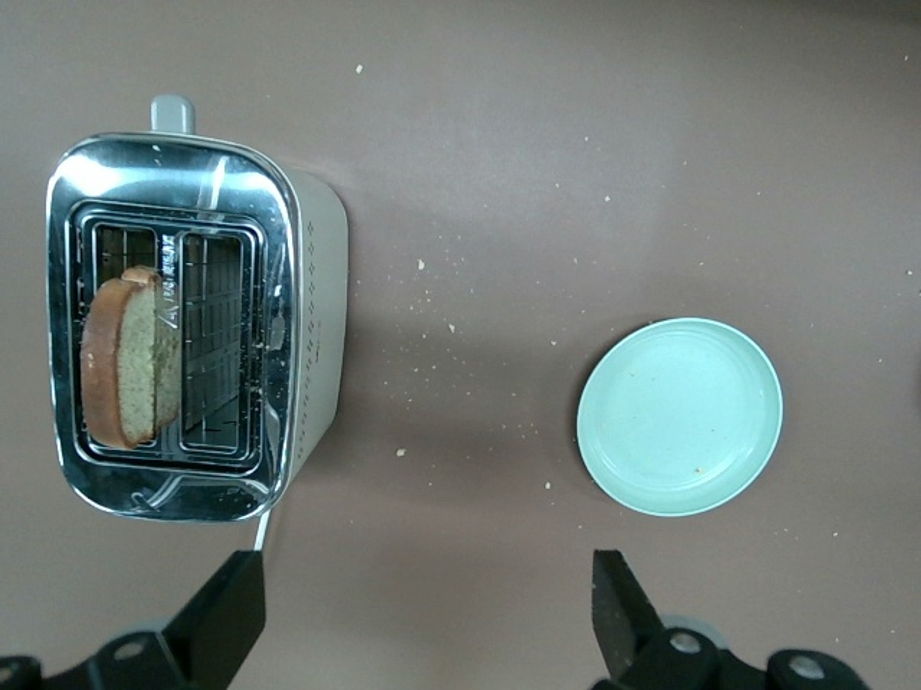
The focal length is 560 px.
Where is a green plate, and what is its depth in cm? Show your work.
Pixel: (682, 401)
Edge pixels: (577, 416), (782, 416)
Size in the image = 782 - 577 = 205 px
True size: about 20.0 cm
Depth = focal length * true size / size in the image = 560 * 20.0 / 205 = 54.6 cm
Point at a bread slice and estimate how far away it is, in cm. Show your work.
Pixel: (130, 351)
Edge pixels: (130, 269), (130, 447)
Size in the image = 447 - 269 = 178 px
True size: about 10.5 cm
Depth = focal length * true size / size in the image = 560 * 10.5 / 178 = 33.0 cm
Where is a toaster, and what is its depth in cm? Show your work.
Pixel: (245, 236)
Edge pixels: (197, 135), (197, 521)
Size in the image = 521 - 135 = 386 px
True size: about 24.3 cm
Depth = focal length * true size / size in the image = 560 * 24.3 / 386 = 35.3 cm
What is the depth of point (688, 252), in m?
0.522
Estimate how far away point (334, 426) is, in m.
0.547
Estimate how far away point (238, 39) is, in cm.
47.7
